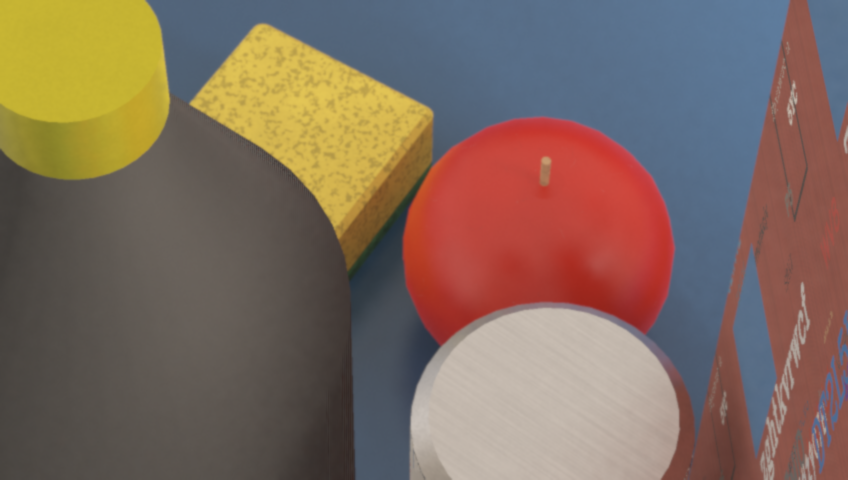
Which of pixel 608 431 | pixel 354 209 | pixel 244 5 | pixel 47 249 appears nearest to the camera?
pixel 47 249

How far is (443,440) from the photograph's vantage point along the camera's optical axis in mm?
580

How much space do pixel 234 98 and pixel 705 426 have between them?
184 millimetres

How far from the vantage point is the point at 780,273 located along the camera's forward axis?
532 millimetres

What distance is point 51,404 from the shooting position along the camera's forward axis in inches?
17.15

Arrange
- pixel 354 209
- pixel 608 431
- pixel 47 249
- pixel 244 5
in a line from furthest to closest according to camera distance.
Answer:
pixel 244 5, pixel 354 209, pixel 608 431, pixel 47 249

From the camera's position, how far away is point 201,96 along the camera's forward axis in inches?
29.24

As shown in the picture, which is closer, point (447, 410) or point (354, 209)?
point (447, 410)

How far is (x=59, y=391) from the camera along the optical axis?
43.4 centimetres

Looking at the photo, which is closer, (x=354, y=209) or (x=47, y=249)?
(x=47, y=249)

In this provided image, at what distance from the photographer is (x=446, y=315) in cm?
69.0

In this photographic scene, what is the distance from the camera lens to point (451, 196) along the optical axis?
0.688 m

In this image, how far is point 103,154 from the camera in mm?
405

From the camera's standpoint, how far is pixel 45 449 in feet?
1.445

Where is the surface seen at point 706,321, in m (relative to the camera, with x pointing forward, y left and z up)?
(0.741, -0.083, -0.024)

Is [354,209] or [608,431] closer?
[608,431]

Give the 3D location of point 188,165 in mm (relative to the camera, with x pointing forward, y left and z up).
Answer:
(427, 40, 13)

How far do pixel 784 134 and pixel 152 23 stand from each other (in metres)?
0.162

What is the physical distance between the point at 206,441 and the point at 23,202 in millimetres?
56

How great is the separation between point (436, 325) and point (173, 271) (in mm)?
274

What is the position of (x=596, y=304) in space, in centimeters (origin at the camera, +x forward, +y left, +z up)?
(68.0, -4.6, -1.7)

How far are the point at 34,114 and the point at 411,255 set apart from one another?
308 mm

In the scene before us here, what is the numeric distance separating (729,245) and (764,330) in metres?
0.203
